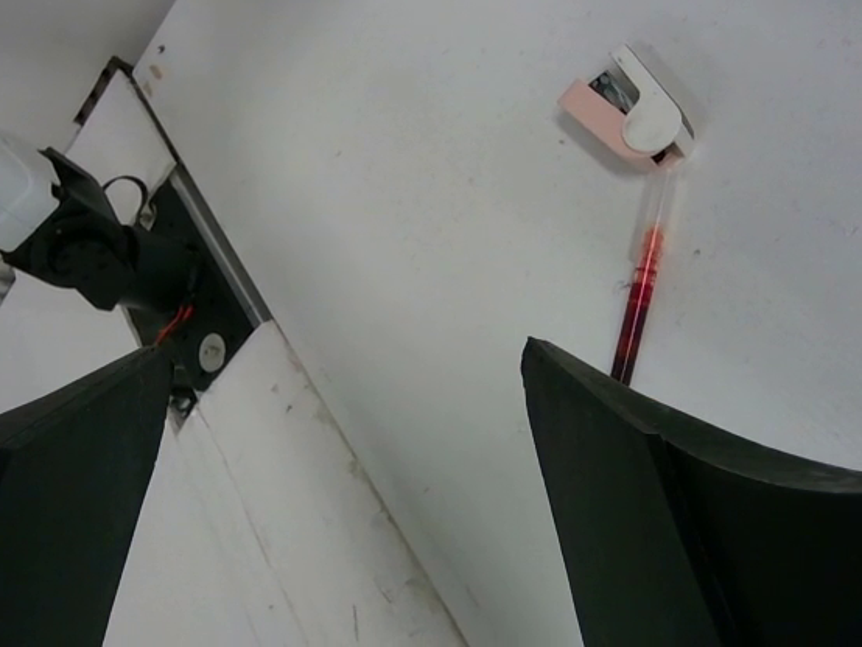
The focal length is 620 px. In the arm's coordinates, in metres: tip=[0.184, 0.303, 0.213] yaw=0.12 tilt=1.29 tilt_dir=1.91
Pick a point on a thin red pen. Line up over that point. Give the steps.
Thin red pen: at (663, 179)
Where the gripper would land: (601, 421)
Gap right in the image ≈ 0.048 m
Gap up in the image ≈ 0.110 m
Image right, in the arm's axes = (cos(yaw), sin(yaw)) = (cos(0.12), sin(0.12)) = (0.993, 0.120)
Image up, in the arm's axes = (-sin(yaw), cos(yaw)) = (-0.120, 0.993)
Move = gap right · image right + gap up · image up = 0.048 · (0.993, 0.120) + 0.110 · (-0.120, 0.993) = (0.034, 0.115) m
New position = tip + move = (0.184, 0.303) + (0.034, 0.115) = (0.218, 0.418) m
Distance to move = √(0.034² + 0.115²) = 0.120 m
Lined up already (within 0.02 m)? 0.120 ≥ 0.02, so no
